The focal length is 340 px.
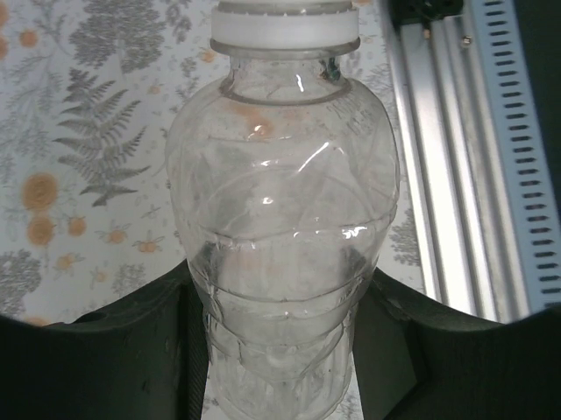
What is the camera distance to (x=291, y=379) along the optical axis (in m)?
0.10

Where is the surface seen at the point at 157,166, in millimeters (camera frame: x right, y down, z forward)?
(-121, -45, 347)

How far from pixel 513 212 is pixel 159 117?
1.172ft

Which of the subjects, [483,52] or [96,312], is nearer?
[96,312]

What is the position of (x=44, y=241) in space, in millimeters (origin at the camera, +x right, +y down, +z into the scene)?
(-237, 31, 346)

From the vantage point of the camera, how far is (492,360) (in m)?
0.04

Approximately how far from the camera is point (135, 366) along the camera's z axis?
0.221 ft

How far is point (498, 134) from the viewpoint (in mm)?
326

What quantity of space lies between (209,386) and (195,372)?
0.24 meters

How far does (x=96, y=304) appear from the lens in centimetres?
33.4

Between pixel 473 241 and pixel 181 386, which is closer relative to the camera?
pixel 181 386

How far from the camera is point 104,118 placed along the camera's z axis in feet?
1.18

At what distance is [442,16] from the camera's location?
1.112 ft

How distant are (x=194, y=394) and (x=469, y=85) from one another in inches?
14.24

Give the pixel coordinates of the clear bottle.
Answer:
(280, 227)

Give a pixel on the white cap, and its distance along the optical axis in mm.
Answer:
[285,31], 64 mm

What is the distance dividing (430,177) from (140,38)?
33.5cm

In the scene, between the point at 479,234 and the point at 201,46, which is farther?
the point at 201,46

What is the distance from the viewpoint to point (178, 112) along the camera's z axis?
35.3 cm
